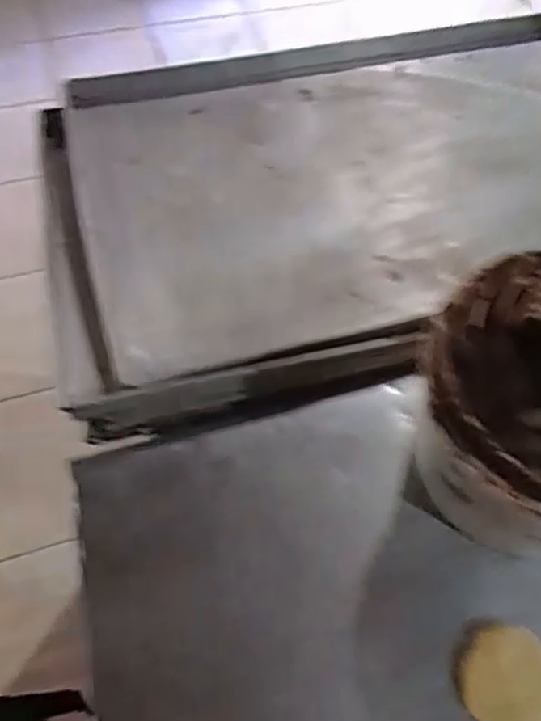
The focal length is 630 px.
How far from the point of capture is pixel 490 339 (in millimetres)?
571

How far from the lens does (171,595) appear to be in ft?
1.731

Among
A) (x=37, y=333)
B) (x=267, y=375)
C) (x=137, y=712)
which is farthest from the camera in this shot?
(x=37, y=333)

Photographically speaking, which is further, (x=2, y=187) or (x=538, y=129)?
(x=2, y=187)

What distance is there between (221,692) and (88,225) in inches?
18.75

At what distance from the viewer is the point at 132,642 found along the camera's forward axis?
1.659ft

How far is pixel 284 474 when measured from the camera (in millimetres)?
574

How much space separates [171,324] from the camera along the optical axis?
663 mm

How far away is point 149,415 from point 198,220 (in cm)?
25.3

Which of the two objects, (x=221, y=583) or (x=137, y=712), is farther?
(x=221, y=583)

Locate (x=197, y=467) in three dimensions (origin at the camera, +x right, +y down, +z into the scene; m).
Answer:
(-0.065, 0.096, 0.574)

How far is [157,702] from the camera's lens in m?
0.487

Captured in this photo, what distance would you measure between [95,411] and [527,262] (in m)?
0.397

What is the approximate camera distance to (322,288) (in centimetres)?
67.0

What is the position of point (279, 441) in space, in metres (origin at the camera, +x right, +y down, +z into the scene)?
(0.009, 0.076, 0.591)

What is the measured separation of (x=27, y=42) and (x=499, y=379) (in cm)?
260.0

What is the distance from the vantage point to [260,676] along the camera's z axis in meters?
0.500

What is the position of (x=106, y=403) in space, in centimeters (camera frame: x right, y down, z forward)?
(-14.6, 3.8, 57.4)

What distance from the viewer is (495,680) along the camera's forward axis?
47.5cm

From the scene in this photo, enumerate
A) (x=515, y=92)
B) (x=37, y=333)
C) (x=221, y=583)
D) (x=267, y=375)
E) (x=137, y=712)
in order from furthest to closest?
(x=37, y=333), (x=515, y=92), (x=267, y=375), (x=221, y=583), (x=137, y=712)

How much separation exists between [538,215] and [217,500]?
0.479 metres

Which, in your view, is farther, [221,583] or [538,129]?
[538,129]

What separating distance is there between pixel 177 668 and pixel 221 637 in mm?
40
